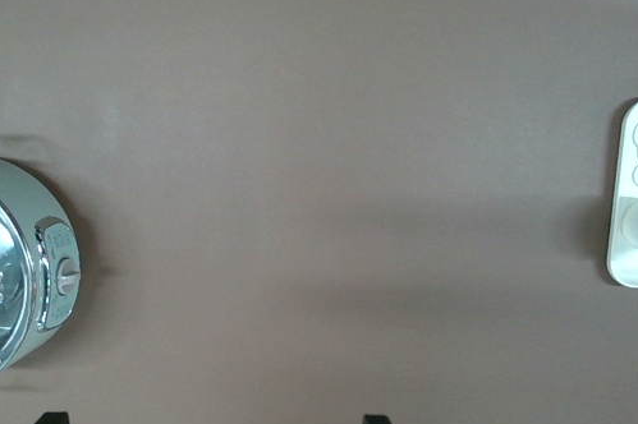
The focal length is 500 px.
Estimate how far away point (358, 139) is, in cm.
57.7
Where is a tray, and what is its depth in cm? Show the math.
Location: (629, 198)
Opposite edges: (629, 107), (629, 287)
Apparent size = 287 - 107 = 180 px
True size ~ 20.9 cm
Distance from the camera = focal length * true size / apparent size = 500 * 20.9 / 180 = 58.1 cm
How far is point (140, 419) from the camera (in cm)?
64.0
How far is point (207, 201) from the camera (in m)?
0.594
